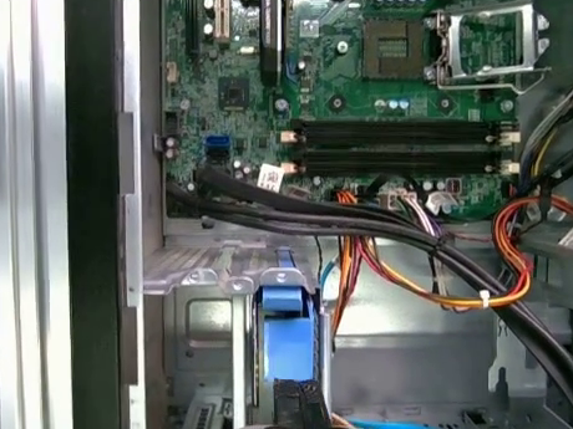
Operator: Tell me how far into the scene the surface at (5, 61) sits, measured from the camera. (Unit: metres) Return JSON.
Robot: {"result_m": 0.344}
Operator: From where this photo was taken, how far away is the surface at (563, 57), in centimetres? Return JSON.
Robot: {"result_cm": 30.3}
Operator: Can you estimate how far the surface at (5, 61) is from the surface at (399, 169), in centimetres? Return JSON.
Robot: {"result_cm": 29.1}
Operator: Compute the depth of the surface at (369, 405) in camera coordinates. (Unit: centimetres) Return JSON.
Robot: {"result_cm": 37.1}
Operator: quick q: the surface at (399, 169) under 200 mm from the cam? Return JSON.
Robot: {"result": false}
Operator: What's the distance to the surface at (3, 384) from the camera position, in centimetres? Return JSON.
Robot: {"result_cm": 35.8}
